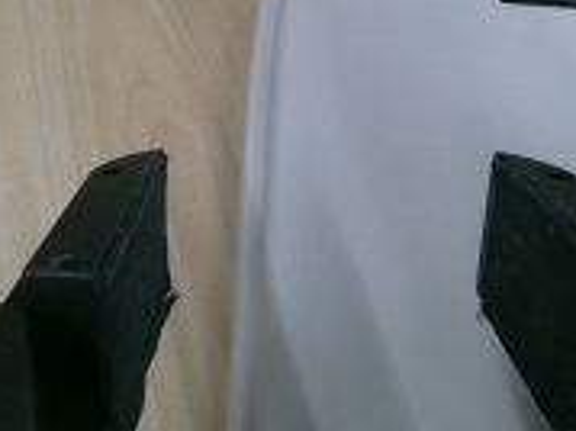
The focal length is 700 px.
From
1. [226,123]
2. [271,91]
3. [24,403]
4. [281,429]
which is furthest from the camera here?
[226,123]

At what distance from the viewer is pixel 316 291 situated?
0.139 meters

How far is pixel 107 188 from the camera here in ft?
0.297

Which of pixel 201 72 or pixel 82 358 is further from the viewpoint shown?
pixel 201 72

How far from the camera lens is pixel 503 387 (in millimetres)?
136

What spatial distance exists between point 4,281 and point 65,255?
9.6cm

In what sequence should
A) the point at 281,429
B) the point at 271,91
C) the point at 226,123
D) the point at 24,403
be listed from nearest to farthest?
the point at 24,403
the point at 281,429
the point at 271,91
the point at 226,123

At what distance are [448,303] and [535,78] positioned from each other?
0.056 metres

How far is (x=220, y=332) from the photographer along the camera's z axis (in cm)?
16.2

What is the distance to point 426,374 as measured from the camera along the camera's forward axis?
0.136 m

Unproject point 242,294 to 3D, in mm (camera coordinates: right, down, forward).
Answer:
(-10, 16, 151)

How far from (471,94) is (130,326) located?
0.100 meters

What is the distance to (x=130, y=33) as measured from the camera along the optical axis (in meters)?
0.182

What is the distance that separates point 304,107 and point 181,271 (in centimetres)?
4.8

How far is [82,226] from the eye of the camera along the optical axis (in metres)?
0.080

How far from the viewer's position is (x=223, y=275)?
0.546 feet

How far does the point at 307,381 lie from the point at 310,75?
0.210ft

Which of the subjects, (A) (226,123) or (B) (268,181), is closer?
(B) (268,181)

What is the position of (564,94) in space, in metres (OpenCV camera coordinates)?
(0.061, -0.027, 0.155)

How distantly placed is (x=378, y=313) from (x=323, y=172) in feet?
0.100

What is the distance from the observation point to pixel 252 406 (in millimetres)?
135

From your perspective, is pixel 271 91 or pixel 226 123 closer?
pixel 271 91

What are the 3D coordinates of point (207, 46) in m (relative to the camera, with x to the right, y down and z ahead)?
(-0.022, -0.045, 0.183)
